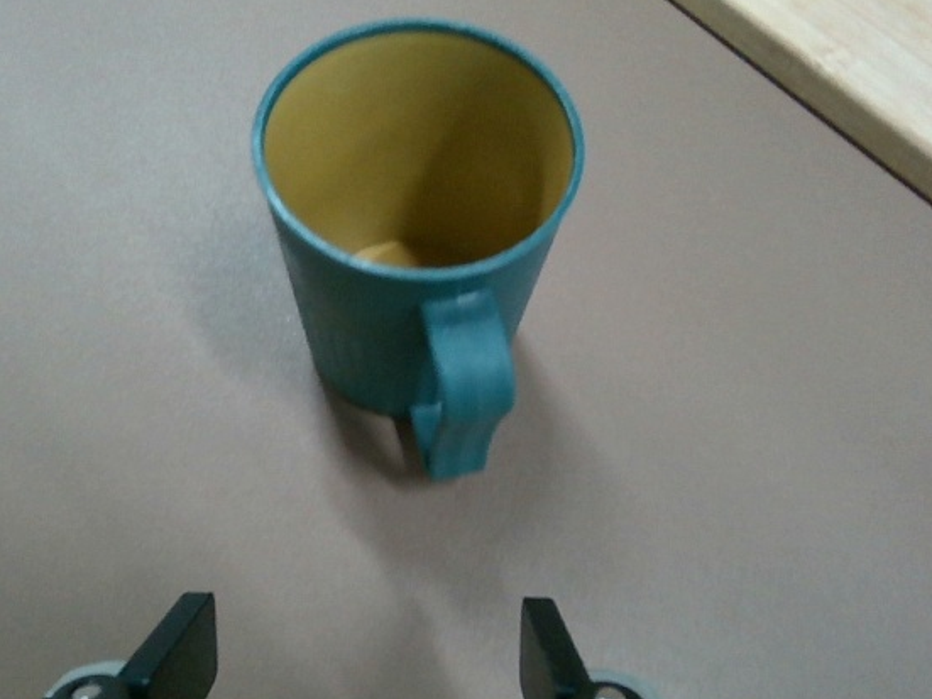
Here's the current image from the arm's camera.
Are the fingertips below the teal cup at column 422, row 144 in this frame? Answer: yes
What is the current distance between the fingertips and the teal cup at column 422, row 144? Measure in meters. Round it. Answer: approximately 0.15 meters
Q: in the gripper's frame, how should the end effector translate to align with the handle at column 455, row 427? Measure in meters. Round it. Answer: 0.02 meters to the right; 0.05 meters up
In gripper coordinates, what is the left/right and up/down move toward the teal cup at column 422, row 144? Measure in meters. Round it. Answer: 0.01 meters to the right; 0.14 meters up
